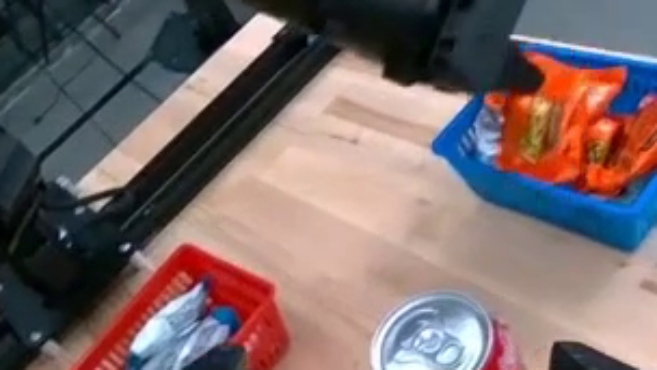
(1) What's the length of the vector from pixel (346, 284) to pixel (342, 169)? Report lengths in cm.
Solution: approx. 12.8 cm
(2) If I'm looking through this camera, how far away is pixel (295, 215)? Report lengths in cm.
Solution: approx. 59.4 cm
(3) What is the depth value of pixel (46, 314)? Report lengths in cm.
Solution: approx. 60.7 cm
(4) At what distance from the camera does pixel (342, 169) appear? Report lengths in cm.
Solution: approx. 60.7 cm
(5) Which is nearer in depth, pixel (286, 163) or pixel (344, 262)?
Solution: pixel (344, 262)
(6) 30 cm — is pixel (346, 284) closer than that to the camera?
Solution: no
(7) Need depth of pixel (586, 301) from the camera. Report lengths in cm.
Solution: approx. 41.6 cm
